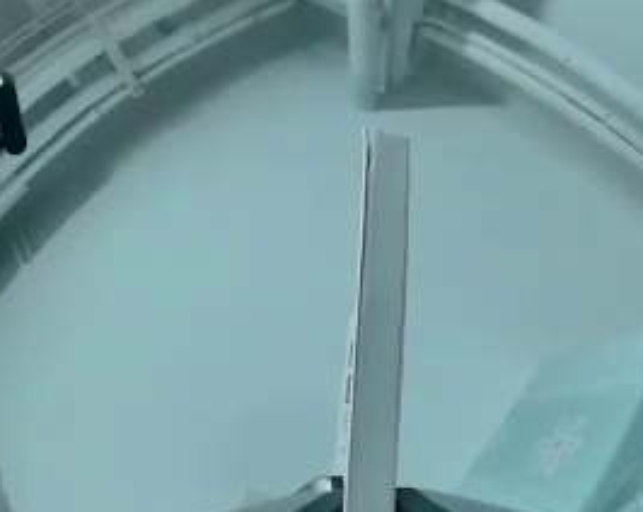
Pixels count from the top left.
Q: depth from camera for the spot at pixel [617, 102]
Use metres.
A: I'd estimate 0.451 metres.
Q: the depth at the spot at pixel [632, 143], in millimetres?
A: Roughly 451 millimetres.
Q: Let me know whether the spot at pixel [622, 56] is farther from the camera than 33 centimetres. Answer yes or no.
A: yes
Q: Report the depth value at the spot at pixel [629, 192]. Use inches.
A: Close to 18.8 inches.
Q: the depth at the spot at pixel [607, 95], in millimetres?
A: Roughly 459 millimetres.
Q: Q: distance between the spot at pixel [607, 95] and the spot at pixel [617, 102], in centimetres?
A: It comes to 1.9 centimetres.
